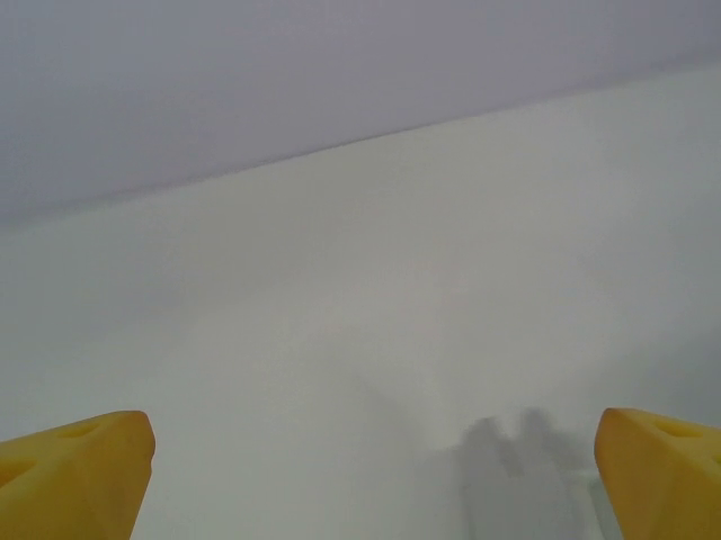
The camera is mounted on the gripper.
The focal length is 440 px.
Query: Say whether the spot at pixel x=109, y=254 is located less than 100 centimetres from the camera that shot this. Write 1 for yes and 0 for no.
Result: 1
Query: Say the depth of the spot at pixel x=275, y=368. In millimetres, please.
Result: 409 millimetres
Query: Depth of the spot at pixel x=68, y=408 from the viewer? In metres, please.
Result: 0.395 metres
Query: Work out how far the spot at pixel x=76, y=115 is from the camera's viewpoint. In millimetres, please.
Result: 420 millimetres
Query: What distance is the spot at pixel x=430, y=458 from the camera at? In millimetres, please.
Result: 365 millimetres
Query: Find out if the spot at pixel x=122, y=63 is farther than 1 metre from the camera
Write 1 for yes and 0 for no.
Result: 0
